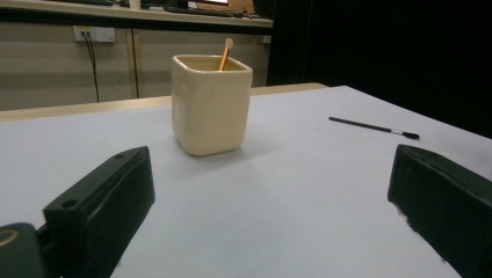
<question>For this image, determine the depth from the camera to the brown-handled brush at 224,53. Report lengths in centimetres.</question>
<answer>33.7 centimetres or so.</answer>
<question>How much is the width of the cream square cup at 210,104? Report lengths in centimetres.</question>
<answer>9.6 centimetres or so.</answer>
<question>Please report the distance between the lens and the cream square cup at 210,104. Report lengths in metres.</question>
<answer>The cream square cup at 210,104 sits about 0.281 metres away.</answer>
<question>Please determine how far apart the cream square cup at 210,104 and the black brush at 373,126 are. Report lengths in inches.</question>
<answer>About 13.2 inches apart.</answer>
